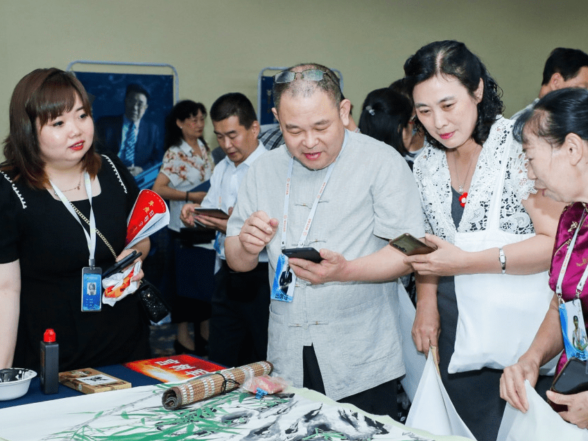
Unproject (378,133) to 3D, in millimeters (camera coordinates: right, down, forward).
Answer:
(364, -376, 3019)

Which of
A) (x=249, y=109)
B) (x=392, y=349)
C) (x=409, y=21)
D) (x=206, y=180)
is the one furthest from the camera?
(x=409, y=21)

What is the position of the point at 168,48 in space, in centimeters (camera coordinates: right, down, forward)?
(-108, -148, 612)

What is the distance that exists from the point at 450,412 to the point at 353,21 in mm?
5689

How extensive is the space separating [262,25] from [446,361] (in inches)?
194

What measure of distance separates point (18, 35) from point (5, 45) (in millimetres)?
130

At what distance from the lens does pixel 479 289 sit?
1.91m

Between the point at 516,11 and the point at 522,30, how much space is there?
0.21 meters

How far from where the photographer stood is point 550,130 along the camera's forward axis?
1554 mm

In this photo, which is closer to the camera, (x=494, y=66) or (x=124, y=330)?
(x=124, y=330)

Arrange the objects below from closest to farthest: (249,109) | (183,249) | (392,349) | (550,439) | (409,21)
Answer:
1. (550,439)
2. (392,349)
3. (249,109)
4. (183,249)
5. (409,21)

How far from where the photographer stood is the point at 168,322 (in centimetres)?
590

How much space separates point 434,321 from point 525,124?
0.73 m

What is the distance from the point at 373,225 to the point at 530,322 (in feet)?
1.68

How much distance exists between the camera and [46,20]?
18.6 feet

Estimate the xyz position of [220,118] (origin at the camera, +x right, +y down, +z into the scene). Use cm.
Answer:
(-39, -54, 379)

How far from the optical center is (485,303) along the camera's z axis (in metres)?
1.90

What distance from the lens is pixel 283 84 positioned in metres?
1.91

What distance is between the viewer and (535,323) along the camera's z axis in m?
1.88

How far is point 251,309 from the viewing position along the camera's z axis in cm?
324

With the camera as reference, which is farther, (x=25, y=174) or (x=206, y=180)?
(x=206, y=180)

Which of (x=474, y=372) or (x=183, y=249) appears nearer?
(x=474, y=372)

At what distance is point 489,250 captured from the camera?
186cm
